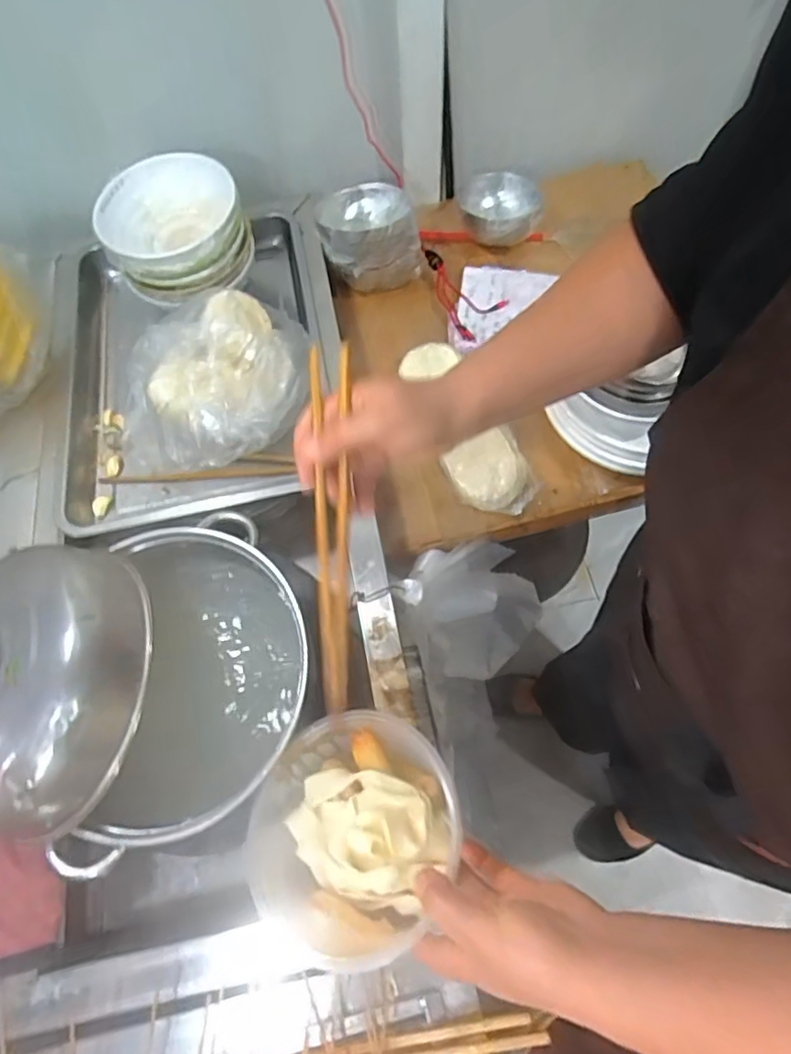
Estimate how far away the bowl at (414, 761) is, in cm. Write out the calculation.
Edges: (353, 709), (353, 973)
True size ≈ 21.1 cm
Size in pixels = 973 - 709 = 264 px
Focal length ≈ 590 px
Depth = focal length * true size / size in pixels = 590 * 21.1 / 264 = 47.2 cm
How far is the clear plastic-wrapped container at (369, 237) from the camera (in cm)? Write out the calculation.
Edges: (367, 182), (367, 293)
True size ≈ 16.6 cm
Size in pixels = 293 - 182 = 111 px
Depth = focal length * true size / size in pixels = 590 * 16.6 / 111 = 88.2 cm
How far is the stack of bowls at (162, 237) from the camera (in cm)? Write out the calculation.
Edges: (95, 238), (240, 197)
True size ≈ 20.6 cm
Size in pixels = sqrt((240 - 95)^2 + (238 - 197)^2) = 151 px
Depth = focal length * true size / size in pixels = 590 * 20.6 / 151 = 80.5 cm
